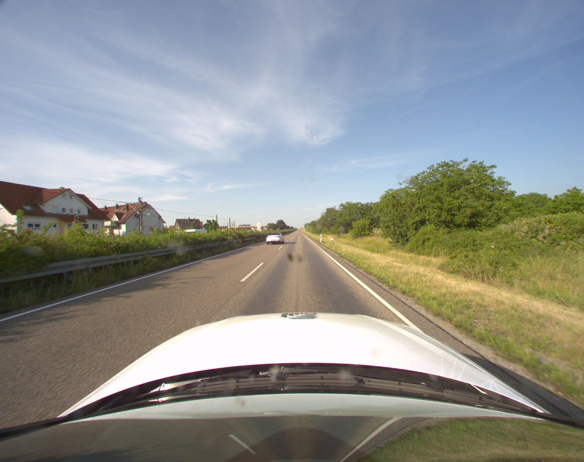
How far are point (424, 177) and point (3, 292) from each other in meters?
36.3

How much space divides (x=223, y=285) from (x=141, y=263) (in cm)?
479

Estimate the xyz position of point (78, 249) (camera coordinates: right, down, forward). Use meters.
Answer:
(-6.96, 0.62, 6.99)

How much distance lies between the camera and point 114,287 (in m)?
6.15

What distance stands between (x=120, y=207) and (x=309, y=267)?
247ft

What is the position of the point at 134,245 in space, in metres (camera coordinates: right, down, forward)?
(-6.71, 0.66, 9.07)

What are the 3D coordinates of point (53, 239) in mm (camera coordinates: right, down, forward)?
(-6613, 266, 5969)

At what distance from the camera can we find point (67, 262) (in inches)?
242

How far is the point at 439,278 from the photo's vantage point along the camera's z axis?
21.2 feet

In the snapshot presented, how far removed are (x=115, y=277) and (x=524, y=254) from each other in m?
18.8

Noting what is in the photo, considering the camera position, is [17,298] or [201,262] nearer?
[17,298]

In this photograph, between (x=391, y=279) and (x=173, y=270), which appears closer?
(x=391, y=279)

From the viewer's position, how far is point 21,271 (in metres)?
4.88

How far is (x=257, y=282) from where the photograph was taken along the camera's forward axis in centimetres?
665

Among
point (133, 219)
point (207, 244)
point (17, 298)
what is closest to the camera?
point (17, 298)

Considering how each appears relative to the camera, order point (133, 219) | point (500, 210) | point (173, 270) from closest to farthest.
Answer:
point (173, 270) → point (500, 210) → point (133, 219)

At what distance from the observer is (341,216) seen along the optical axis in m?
78.2

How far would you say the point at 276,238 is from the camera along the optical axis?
2420cm

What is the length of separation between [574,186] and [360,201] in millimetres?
43810

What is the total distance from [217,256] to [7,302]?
9.39m

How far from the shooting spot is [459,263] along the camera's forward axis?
907 centimetres

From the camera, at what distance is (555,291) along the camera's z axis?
6289 mm

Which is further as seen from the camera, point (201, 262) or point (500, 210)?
point (500, 210)
